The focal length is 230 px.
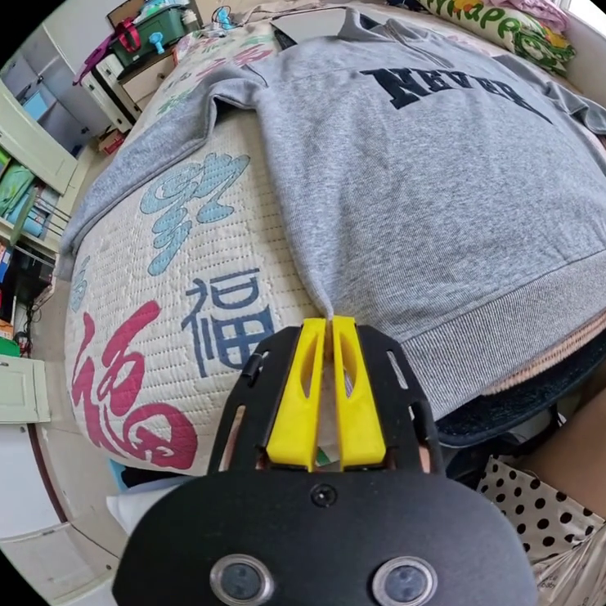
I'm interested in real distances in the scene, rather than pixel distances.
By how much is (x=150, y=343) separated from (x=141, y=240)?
14.4 cm

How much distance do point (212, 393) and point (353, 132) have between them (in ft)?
1.065

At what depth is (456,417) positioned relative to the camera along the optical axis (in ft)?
0.529

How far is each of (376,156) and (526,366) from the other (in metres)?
0.268

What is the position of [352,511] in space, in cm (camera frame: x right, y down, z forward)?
(1.0, 4.8, 3.9)

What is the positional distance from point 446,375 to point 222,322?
0.197m

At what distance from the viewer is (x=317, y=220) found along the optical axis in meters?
0.199

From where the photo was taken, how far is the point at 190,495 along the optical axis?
0.143 ft

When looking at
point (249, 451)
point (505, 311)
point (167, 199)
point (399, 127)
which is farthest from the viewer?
point (167, 199)

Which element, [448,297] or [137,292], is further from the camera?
[137,292]

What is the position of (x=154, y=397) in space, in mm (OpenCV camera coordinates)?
(-152, 92, 194)

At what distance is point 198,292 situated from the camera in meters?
0.218

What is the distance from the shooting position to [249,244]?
22.8cm

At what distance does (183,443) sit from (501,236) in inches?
15.04

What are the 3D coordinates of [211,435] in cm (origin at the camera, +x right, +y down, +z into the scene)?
(-9.5, 12.9, 19.7)

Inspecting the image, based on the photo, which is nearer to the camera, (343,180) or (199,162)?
(343,180)

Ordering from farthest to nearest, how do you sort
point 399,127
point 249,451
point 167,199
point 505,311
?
point 167,199, point 399,127, point 505,311, point 249,451

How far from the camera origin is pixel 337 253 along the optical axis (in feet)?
0.631

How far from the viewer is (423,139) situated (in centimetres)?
20.8

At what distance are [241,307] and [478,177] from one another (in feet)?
0.931

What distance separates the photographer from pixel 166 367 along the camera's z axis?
0.652 feet

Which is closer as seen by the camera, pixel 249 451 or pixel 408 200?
pixel 249 451

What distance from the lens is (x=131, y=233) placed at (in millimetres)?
266
